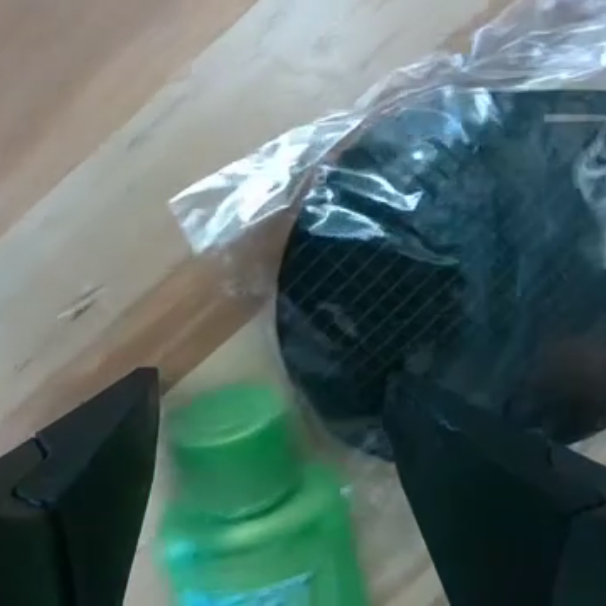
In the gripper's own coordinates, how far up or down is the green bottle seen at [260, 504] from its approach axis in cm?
Down 1.2 centimeters
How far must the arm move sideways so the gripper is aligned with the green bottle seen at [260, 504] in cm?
Left 0.3 centimeters
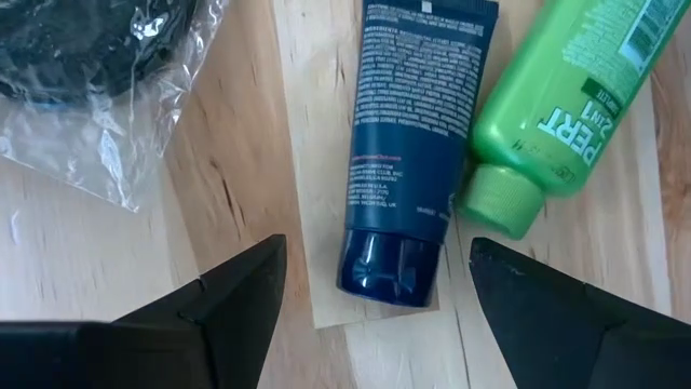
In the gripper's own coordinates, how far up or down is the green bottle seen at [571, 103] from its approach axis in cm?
Up 4.7 centimeters
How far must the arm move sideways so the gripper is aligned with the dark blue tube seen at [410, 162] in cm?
Right 0.7 centimeters
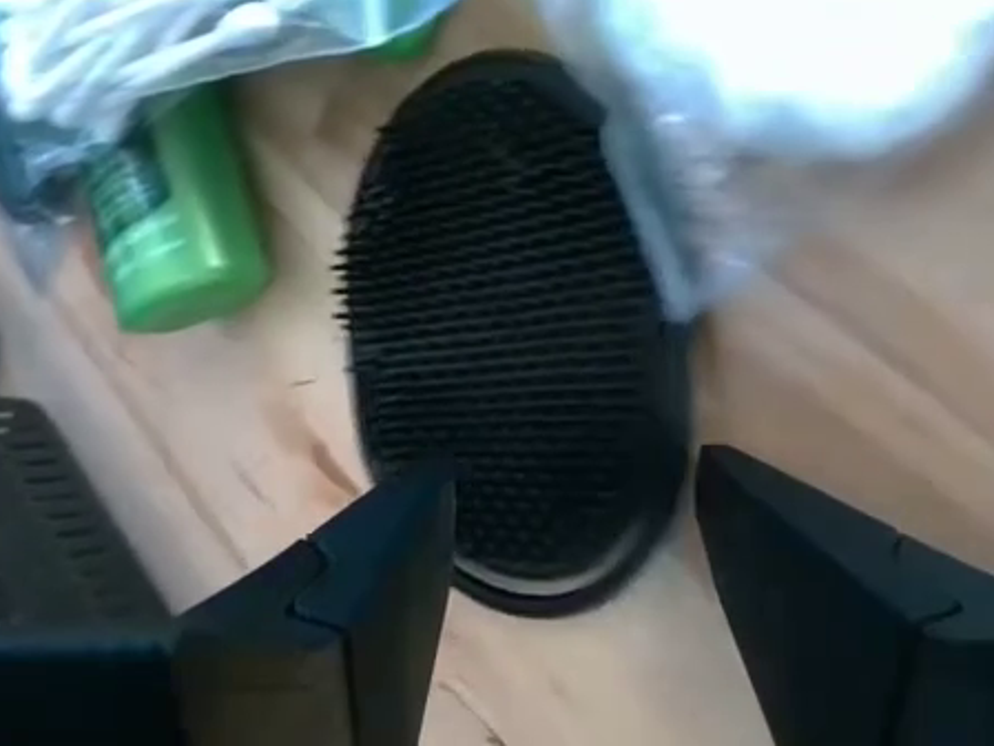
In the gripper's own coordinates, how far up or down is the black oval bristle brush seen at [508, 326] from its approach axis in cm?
Up 1.7 centimeters
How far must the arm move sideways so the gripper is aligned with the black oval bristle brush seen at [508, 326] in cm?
Left 1.3 centimeters
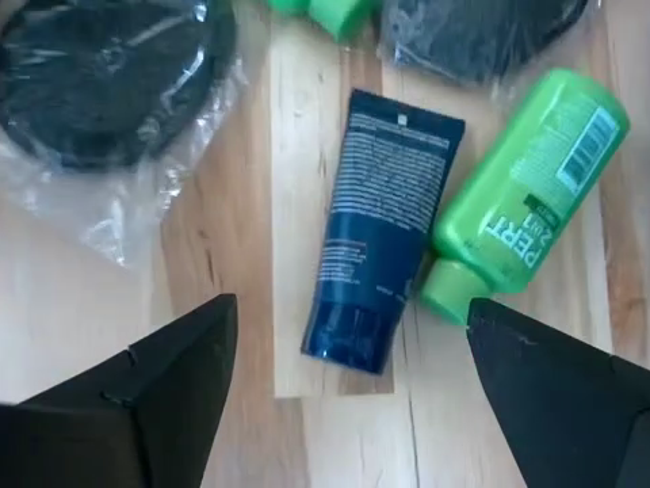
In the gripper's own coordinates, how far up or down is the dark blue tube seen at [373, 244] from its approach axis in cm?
Up 0.8 centimeters
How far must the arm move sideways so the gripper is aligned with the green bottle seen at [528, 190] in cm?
Right 6.1 centimeters
